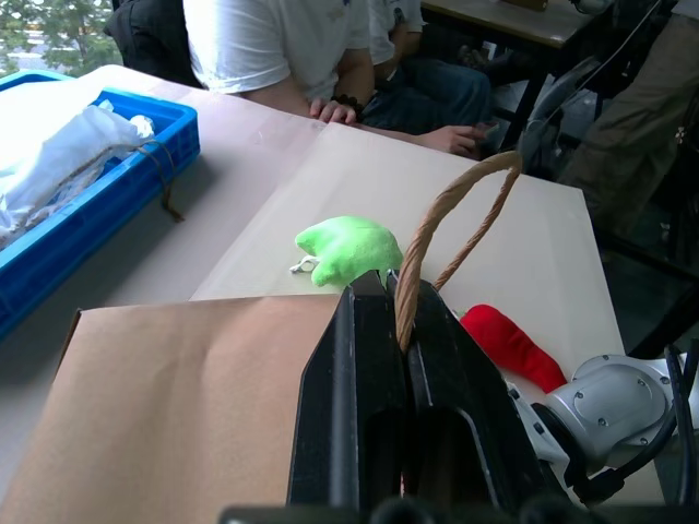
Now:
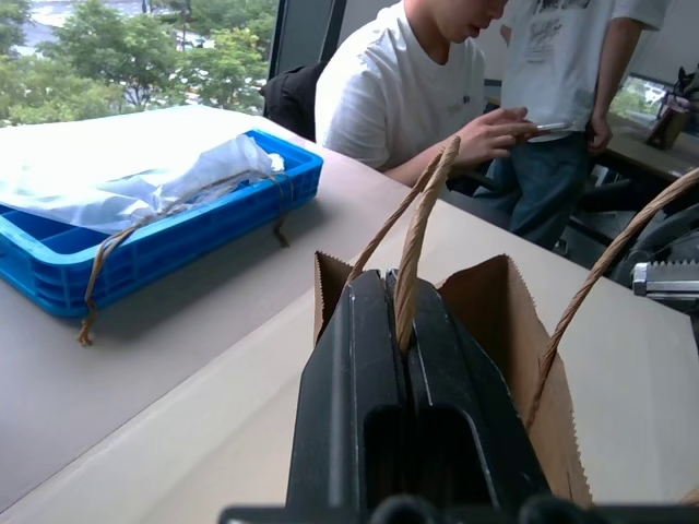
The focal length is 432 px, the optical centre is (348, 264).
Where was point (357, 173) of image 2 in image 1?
[239, 112]
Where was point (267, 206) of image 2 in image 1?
[145, 182]
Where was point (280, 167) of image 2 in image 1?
[148, 132]
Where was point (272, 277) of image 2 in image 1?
[173, 261]
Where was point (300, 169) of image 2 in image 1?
[173, 129]
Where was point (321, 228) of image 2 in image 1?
[215, 188]
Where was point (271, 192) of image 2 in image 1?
[145, 166]
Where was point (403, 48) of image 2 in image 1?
out of view
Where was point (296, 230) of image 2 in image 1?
[188, 198]
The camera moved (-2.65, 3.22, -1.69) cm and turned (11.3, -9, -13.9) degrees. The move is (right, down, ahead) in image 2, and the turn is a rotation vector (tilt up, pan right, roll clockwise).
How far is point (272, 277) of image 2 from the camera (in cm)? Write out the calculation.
Same point in image 1: (173, 261)
Lens distortion: small
Without the rotation = (173, 261) rotated by (-11.3, 9, 13.9) degrees = (242, 312)
Shift in y = 312 - 277 = 35 px
Pixels from centre = 312 - 264 = 48 px
Depth = (focal length × move down - pixels from centre × move ahead) / shift = (432 × 3.22 - 48 × (-1.69)) / 35 = (1391.04 - (-81.12)) / 35 = 1472.16 / 35 = 42.1 cm
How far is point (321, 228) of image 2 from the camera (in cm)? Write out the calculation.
Same point in image 1: (215, 188)
Lens distortion: small
Without the rotation = (215, 188) rotated by (-11.3, 9, 13.9) degrees = (299, 254)
Shift in y = 254 - 228 = 26 px
Pixels from centre = 254 - 264 = -10 px
Depth = (focal length × move down - pixels from centre × move ahead) / shift = (432 × 3.22 - (-10) × (-1.69)) / 26 = (1391.04 - 16.9) / 26 = 1374.14 / 26 = 52.9 cm
